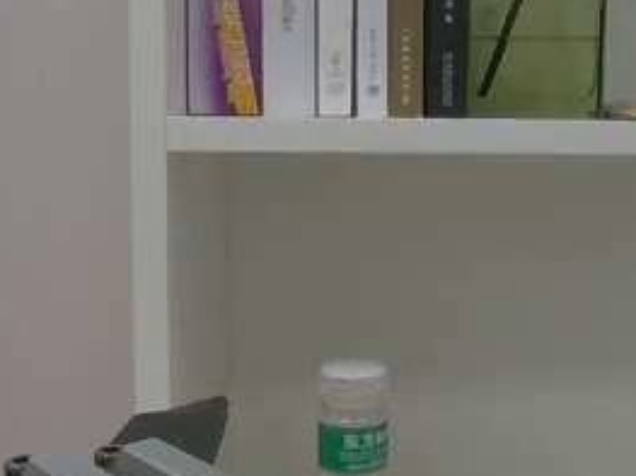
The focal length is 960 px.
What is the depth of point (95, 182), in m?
0.731
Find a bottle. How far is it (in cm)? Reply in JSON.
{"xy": [354, 387], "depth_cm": 52.9}
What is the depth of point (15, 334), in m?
0.736
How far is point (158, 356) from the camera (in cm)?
49.4
